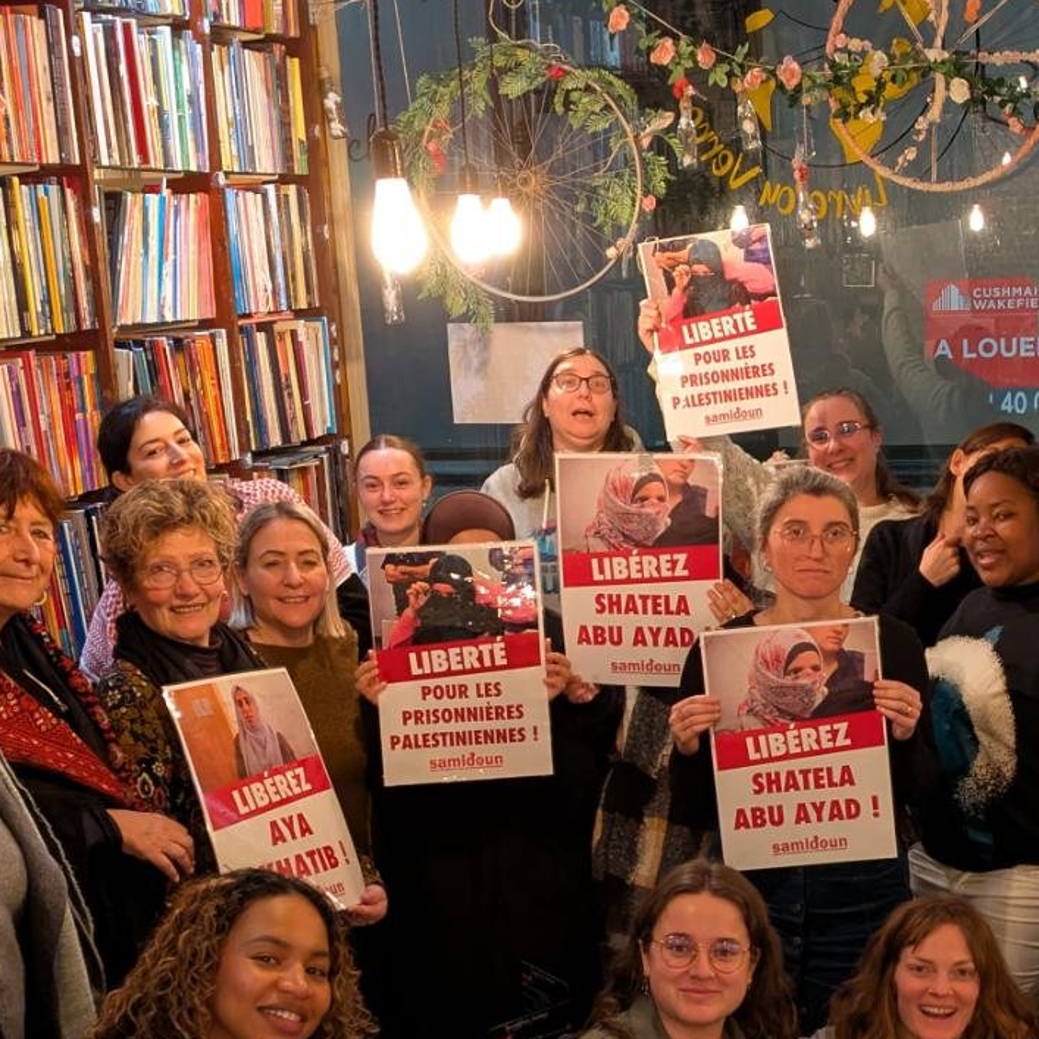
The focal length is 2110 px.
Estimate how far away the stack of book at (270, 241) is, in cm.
586.3
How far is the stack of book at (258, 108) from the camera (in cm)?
580.1
